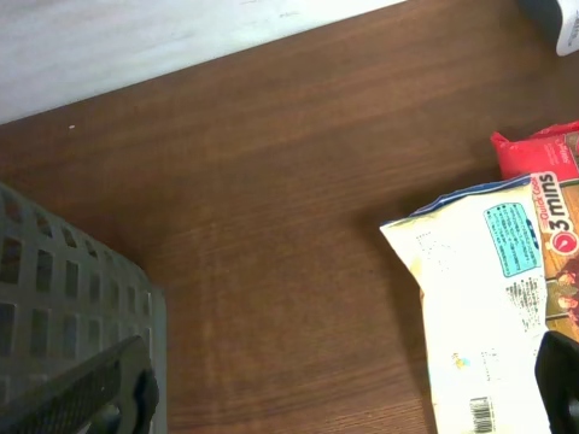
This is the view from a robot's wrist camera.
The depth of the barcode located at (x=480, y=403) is 30.4 cm.
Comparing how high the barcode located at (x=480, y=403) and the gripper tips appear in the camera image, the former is lower.
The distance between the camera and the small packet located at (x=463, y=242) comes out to 32.5 cm.
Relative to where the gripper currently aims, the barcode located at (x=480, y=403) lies 10.6 cm to the right and 19.2 cm down.
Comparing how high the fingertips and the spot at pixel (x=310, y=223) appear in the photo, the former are lower.
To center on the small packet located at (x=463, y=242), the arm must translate right.
